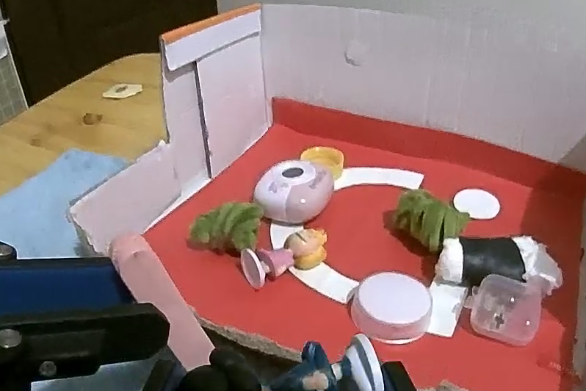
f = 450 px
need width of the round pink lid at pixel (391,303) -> 3.9 centimetres
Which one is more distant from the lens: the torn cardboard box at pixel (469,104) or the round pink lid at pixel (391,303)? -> The torn cardboard box
